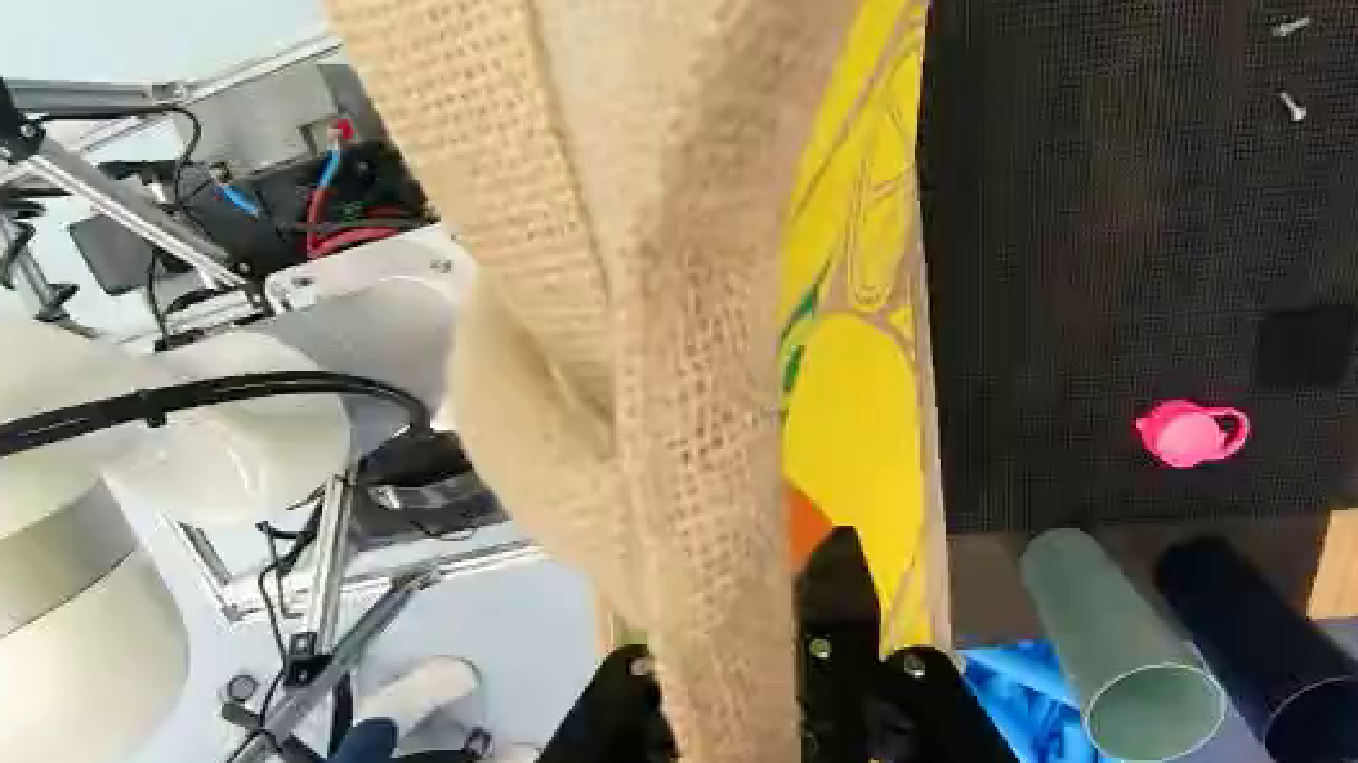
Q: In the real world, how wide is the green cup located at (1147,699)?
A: Approximately 8.2 centimeters.
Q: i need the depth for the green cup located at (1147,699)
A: Approximately 43.8 centimeters.
